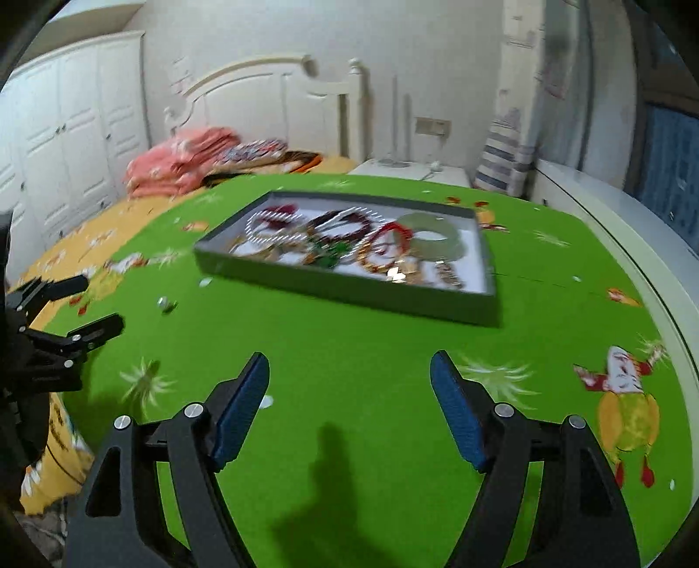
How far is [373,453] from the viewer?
12.9cm

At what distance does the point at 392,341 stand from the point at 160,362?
0.188 m

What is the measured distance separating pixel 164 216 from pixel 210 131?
1.192 meters

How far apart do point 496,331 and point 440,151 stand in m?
1.272

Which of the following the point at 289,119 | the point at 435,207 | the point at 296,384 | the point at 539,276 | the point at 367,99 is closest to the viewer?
the point at 296,384

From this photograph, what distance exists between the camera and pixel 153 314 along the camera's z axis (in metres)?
0.219

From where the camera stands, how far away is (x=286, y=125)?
50.85 inches

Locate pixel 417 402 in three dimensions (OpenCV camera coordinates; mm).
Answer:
(41, 70, 153)

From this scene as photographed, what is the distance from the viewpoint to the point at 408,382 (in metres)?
0.165

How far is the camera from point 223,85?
118.5 cm

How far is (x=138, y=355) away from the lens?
178 millimetres

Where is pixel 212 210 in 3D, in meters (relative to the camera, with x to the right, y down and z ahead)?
(-0.247, -0.139, 0.419)

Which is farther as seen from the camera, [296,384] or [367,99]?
[367,99]

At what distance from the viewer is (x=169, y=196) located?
1.141 m

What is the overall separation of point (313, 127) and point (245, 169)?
0.494 metres

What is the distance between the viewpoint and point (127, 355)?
0.178 meters

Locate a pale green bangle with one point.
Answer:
(437, 235)

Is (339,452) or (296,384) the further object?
(296,384)
